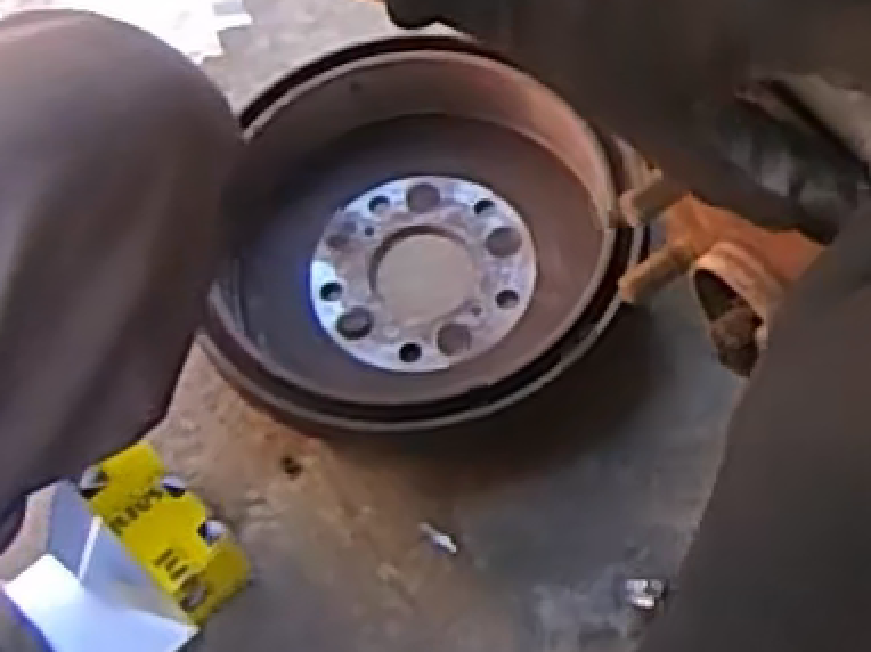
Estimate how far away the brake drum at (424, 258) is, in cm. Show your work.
Endpoints: (228, 238), (648, 238)
Actual span ≈ 25.2 cm
Span in pixels = 648 - 228 = 420 px
Focal length ≈ 1440 px
Depth = focal length · actual span / span in pixels = 1440 · 25.2 / 420 = 86.4 cm
